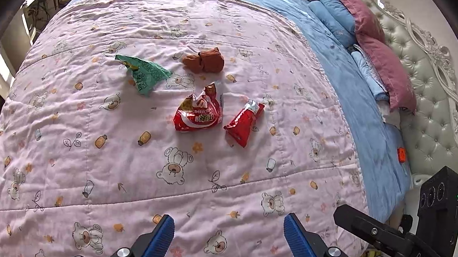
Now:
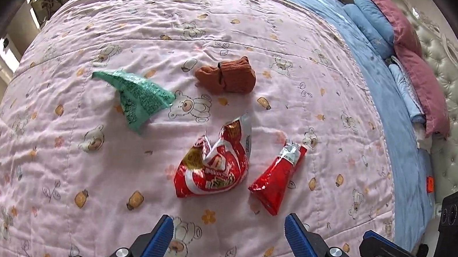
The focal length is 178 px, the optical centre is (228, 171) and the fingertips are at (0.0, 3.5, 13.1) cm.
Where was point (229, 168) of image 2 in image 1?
[209, 109]
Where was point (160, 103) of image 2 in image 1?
[163, 75]
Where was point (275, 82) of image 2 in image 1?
[240, 65]
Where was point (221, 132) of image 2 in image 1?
[203, 90]
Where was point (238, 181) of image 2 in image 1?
[216, 121]
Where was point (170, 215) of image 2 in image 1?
[170, 147]
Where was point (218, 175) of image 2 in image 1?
[203, 112]
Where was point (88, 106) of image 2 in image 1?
[105, 81]
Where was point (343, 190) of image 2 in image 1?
[301, 138]
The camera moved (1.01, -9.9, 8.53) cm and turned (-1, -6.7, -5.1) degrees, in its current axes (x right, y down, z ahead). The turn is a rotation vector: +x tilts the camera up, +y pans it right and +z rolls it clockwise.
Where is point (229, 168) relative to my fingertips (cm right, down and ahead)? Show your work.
Match in image 1: (209, 109)
Lens distortion: small
Without the rotation = (209, 109) rotated by (1, 6.7, 5.1) degrees = (236, 105)
Shift in y = 105 − 168 = -63 px
Pixels from centre = 105 − 171 = -66 px
Depth = (focal length × move down − pixels from centre × move ahead) ÷ shift = (178 × (-9.9) − (-66) × 8.53) ÷ (-63) = (-1762.2 − (-562.98)) ÷ (-63) = -1199.22 ÷ (-63) = 19.0 cm
Right of the camera = (x − centre x) × depth ÷ focal length = (229 − 228) × 19.0 ÷ 178 = 0.1 cm
Down from the camera = (y − centre y) × depth ÷ focal length = (168 − 171) × 19.0 ÷ 178 = -0.3 cm
Offset = (right, down, depth) − fingertips = (0.1, -0.3, 19.0) − (0.0, 3.5, 13.1) = (0.1, -3.8, 5.9) cm
Between the fingers? no
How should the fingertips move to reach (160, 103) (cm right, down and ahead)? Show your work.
Match in image 1: (163, 75)
Lens distortion: too large to triangulate
Depth by eye ≈ 17.4 cm
Right of the camera ≈ -7.4 cm
Down from the camera ≈ -7.5 cm
Offset = (right, down, depth) − fingertips = (-7.4, -7.5, 17.4) − (0.0, 3.5, 13.1) = (-7.4, -11.0, 4.3) cm
Between the fingers? no
